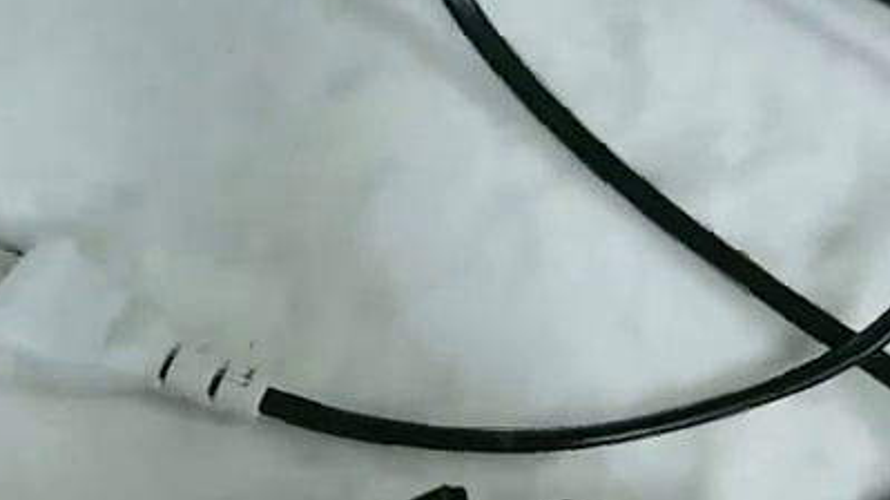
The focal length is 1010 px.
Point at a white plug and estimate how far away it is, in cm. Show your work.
Location: (52, 320)
Edges: (63, 389), (89, 259)
Apparent span = sqrt((89 - 63)^2 + (389 - 259)^2) = 133 px
True span ≈ 2.0 cm
Distance = focal length * true span / apparent span = 1010 * 2.0 / 133 = 15.2 cm
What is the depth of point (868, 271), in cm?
17.4
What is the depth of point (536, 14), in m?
0.182
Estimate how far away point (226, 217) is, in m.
0.166
